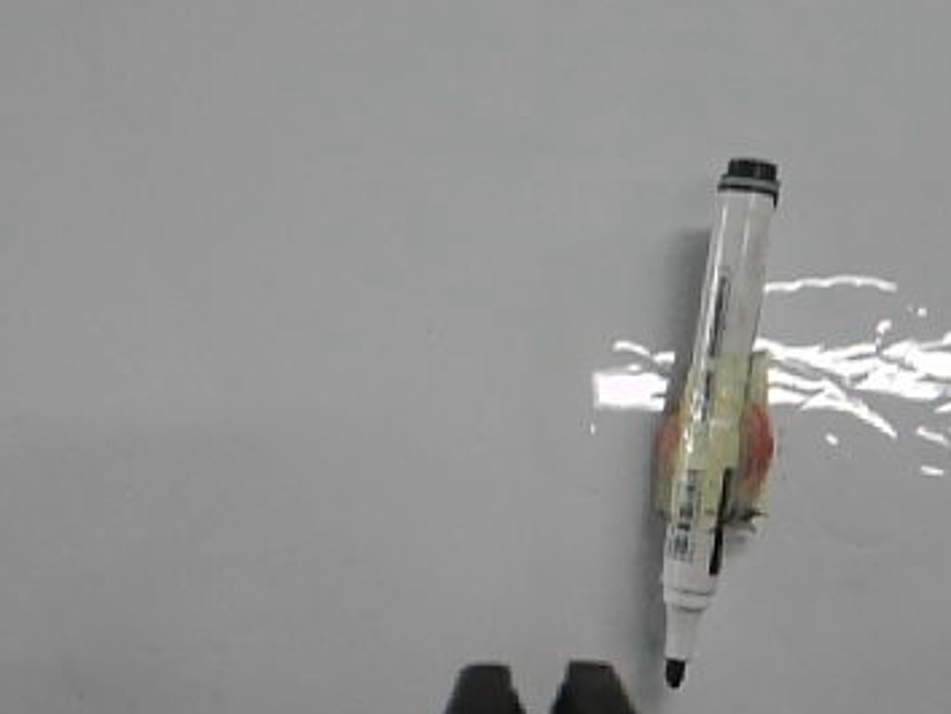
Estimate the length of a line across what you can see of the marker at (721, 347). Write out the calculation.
Actual size ≈ 13.3 cm
Edge pixels: (670, 685), (750, 160)
Size in pixels = √((750 − 670)² + (685 − 160)²) = 531 px
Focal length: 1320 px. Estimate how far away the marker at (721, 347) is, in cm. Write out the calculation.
Depth = focal length × actual size ÷ size in pixels = 1320 × 13.3 ÷ 531 = 33.1 cm
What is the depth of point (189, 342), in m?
0.35
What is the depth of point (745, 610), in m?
0.35
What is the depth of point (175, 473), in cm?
35.0
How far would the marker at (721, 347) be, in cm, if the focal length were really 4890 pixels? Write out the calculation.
Depth = focal length × actual size ÷ size in pixels = 4890 × 13.3 ÷ 531 = 122.5 cm
